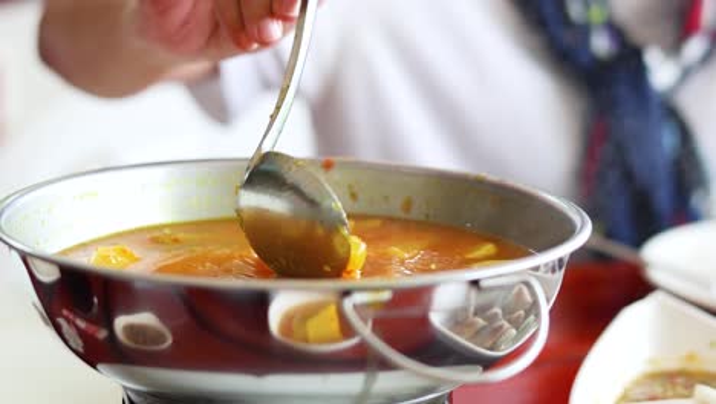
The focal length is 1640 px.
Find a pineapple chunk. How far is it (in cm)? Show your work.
Pixel: (113, 256)
Opposite edges: (91, 259), (138, 257)
Size in pixels = √((138 - 91)² + (259 - 257)²) = 47 px
True size ≈ 2.3 cm
Depth = focal length · true size / size in pixels = 1640 · 2.3 / 47 = 80.3 cm
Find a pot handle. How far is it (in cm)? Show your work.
Pixel: (462, 369)
Opposite edges: (361, 337), (546, 337)
Size in pixels = 546 - 361 = 185 px
True size ≈ 7.5 cm
Depth = focal length · true size / size in pixels = 1640 · 7.5 / 185 = 66.5 cm
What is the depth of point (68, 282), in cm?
68.1
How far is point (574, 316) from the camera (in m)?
1.001
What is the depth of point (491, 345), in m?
0.706
